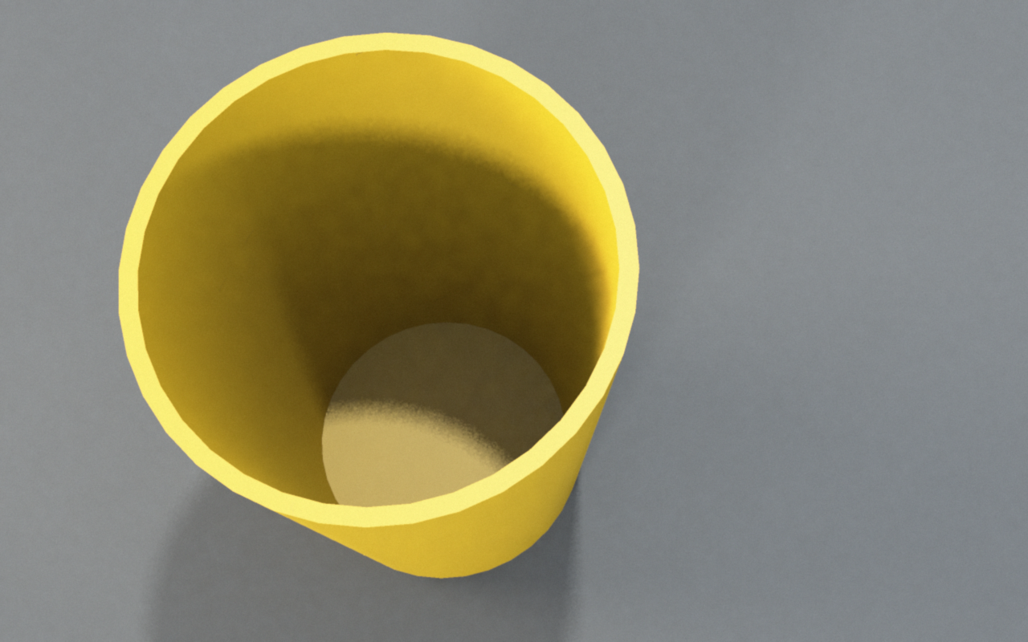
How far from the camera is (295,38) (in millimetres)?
428

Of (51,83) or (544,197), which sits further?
(51,83)

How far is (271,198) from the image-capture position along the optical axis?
1.088 ft

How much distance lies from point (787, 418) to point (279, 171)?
0.414 feet

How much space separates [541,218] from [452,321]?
0.226 ft

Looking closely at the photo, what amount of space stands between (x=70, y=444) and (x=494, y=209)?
115 millimetres

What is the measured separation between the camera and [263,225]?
0.336 meters

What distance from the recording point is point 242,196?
12.77 inches

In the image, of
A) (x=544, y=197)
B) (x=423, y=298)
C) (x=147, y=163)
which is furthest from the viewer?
(x=147, y=163)

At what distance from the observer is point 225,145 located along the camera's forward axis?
0.310 m

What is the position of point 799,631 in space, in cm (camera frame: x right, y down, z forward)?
(5.7, 6.2, 38.0)

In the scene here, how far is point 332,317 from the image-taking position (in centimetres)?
37.8

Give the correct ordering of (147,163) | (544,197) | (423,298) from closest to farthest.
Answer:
(544,197) → (423,298) → (147,163)

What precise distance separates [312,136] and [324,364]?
75 millimetres

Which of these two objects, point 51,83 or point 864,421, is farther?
point 51,83

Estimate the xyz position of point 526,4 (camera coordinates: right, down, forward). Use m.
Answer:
(0.003, -0.071, 0.427)

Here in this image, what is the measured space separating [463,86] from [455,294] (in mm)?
84

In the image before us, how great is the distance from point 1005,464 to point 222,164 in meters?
0.175

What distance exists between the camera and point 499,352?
398 millimetres

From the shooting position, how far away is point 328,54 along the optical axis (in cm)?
30.5

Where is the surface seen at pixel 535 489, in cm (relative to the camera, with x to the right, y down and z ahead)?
(0.3, 2.7, 30.5)

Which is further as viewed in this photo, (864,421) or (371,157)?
(864,421)

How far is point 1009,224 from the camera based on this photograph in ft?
1.325
